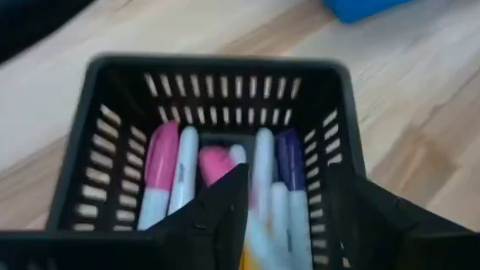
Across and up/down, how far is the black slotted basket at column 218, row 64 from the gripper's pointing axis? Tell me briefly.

You'd move 3.0 centimeters left and 4.2 centimeters up.

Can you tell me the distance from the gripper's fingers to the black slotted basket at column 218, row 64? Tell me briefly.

approx 5.7 centimeters

